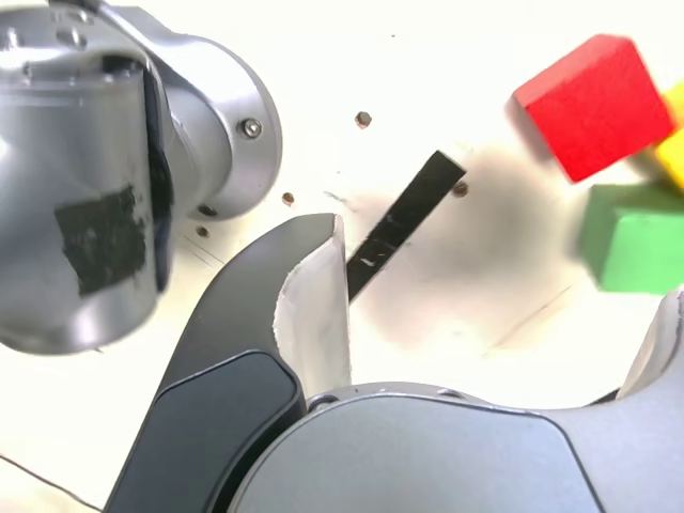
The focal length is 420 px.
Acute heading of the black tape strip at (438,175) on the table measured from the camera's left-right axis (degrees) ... 57
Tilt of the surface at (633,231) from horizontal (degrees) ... 7
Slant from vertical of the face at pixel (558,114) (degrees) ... 87
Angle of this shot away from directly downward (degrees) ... 33
